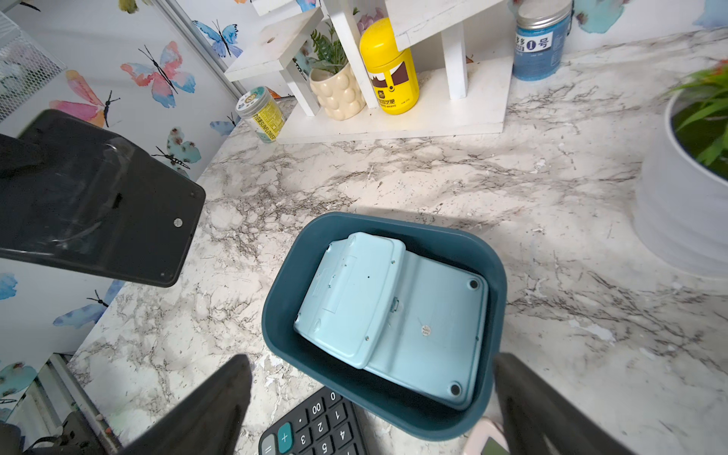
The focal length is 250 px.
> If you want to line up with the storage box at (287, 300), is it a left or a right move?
left
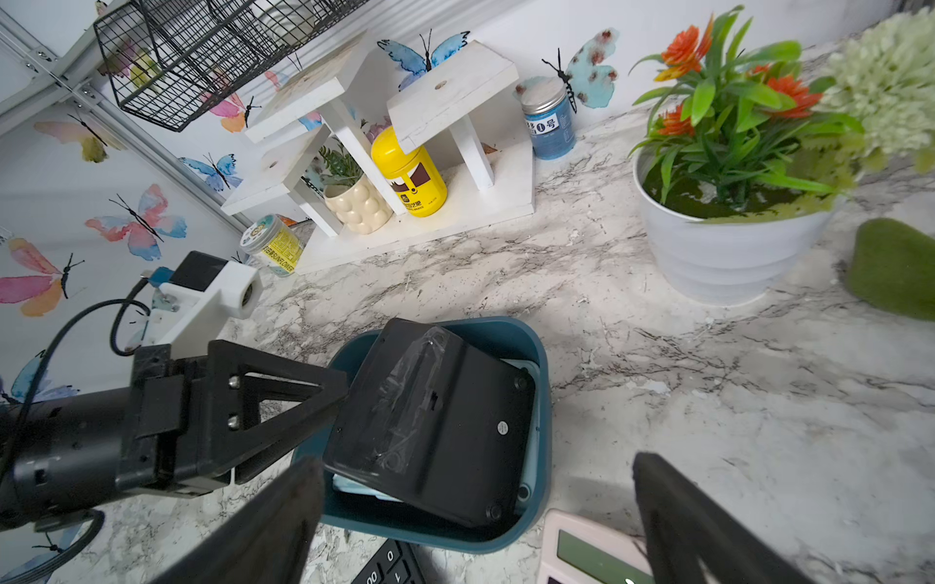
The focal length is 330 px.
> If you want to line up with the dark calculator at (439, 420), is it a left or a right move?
left
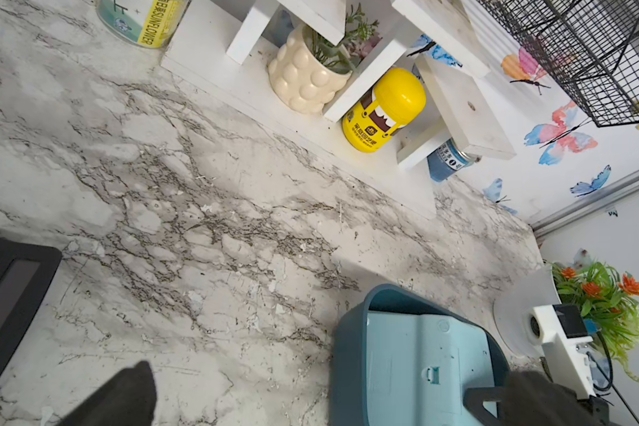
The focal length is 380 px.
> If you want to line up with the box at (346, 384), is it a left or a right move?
right
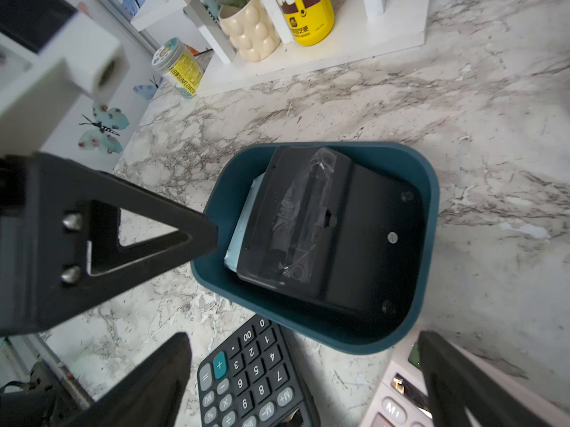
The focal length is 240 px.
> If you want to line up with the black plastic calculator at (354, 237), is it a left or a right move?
right
